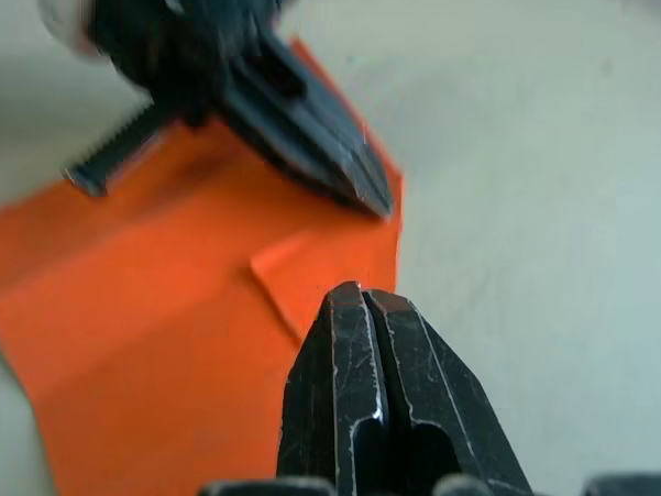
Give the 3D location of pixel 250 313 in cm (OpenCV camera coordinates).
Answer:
(-2.5, 2.1, 13.6)

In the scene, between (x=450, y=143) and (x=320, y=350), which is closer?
(x=320, y=350)

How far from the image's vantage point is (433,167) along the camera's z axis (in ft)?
0.547

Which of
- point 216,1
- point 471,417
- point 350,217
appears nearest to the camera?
point 471,417

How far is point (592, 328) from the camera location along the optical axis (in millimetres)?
131

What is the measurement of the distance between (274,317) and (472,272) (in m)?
0.067

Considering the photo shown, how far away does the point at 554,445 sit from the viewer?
11.2cm

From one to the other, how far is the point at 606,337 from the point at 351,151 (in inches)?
3.89

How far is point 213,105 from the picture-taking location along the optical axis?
143mm

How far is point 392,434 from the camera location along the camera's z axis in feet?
0.196

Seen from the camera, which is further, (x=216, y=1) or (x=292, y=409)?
(x=216, y=1)

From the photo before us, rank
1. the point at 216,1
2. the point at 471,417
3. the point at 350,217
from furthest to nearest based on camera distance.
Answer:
1. the point at 350,217
2. the point at 216,1
3. the point at 471,417

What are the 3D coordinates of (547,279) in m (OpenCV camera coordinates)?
(0.072, 0.011, 0.141)

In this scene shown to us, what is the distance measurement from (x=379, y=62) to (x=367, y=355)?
170 mm

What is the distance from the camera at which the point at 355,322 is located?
0.074 m

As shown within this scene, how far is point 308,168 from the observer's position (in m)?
0.145

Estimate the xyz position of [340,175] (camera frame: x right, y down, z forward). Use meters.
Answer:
(0.003, -0.024, 0.144)

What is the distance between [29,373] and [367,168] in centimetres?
12.4

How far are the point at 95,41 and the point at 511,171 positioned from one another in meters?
0.155

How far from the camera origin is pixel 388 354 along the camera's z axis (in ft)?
0.225

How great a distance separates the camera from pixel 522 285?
14.0 cm

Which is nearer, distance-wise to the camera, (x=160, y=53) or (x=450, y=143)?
(x=160, y=53)
